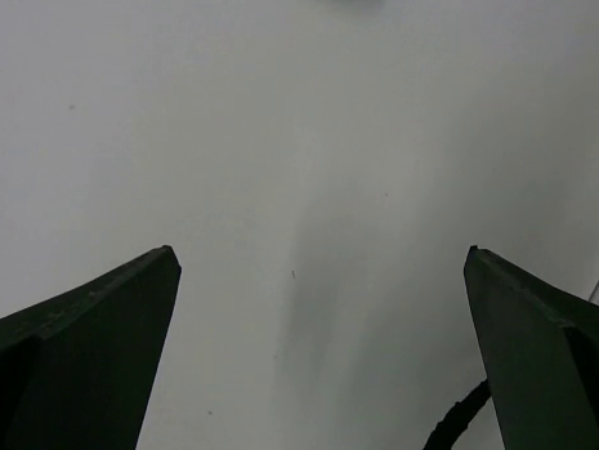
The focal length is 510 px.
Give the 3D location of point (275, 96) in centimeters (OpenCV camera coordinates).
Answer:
(-1.2, -6.2, 24.4)

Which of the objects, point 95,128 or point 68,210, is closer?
point 95,128

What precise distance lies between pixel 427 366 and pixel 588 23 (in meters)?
0.186

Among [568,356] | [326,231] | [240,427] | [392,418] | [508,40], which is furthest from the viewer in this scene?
[240,427]

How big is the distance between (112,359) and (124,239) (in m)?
0.199

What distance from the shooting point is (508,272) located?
11.8 centimetres

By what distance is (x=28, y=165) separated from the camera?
306 millimetres

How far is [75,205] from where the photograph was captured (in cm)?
30.6

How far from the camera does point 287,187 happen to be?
260 mm

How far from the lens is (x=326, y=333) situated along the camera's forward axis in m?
0.286

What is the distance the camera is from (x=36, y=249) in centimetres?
32.9

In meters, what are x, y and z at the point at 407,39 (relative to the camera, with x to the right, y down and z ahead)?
(0.048, -0.082, 0.215)

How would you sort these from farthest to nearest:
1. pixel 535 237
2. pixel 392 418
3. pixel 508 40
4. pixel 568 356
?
pixel 392 418
pixel 535 237
pixel 508 40
pixel 568 356

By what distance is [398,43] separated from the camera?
0.217 meters

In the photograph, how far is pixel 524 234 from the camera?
231 millimetres

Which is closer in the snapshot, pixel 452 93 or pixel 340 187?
pixel 452 93

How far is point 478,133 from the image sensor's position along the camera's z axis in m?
0.220

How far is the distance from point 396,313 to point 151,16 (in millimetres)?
195

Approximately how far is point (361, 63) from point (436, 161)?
0.187ft

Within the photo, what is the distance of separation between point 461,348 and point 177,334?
0.170 metres

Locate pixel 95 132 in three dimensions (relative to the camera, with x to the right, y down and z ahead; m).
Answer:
(-0.111, -0.051, 0.283)

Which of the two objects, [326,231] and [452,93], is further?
[326,231]
